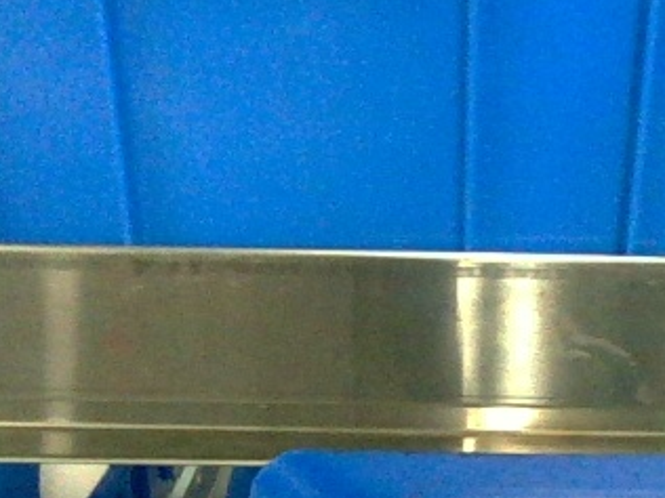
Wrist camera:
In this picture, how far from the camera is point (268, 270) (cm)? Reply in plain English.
That's 31.4 centimeters.
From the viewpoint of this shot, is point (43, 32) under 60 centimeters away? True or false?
true
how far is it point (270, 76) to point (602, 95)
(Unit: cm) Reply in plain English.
Approximately 12.4 centimeters.
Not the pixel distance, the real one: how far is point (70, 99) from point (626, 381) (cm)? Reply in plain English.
Roughly 23.5 centimeters in a straight line.
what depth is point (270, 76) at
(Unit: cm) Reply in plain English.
32.8 centimeters or so.
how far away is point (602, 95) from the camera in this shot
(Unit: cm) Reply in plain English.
31.8 centimeters from the camera.
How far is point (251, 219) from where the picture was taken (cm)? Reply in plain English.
Around 34.5 centimeters.
